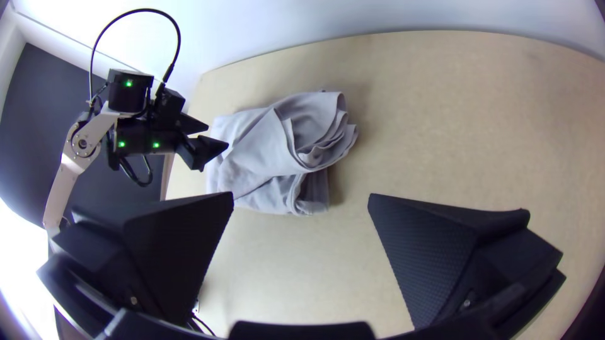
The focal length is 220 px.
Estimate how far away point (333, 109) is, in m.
0.286
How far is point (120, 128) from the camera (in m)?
0.226
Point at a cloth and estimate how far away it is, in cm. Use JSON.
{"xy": [290, 137], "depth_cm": 28.2}
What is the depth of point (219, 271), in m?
0.386
